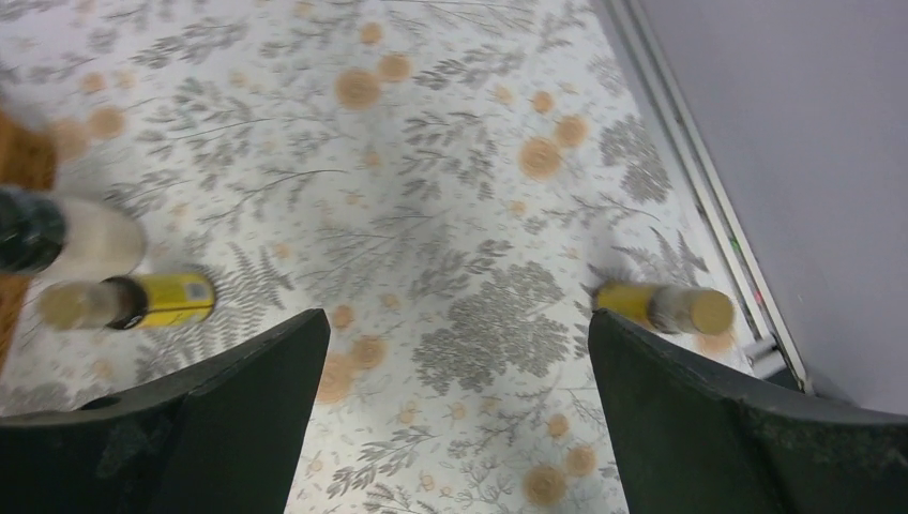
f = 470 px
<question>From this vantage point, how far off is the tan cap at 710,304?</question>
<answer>~28.5 cm</answer>
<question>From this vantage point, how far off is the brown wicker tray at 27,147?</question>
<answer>~36.9 cm</answer>
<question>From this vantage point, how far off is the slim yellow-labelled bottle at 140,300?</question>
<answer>~30.1 cm</answer>
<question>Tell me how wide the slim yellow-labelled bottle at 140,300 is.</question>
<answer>~3.4 cm</answer>
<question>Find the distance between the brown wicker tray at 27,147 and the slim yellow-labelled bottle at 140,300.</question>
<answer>~19.4 cm</answer>
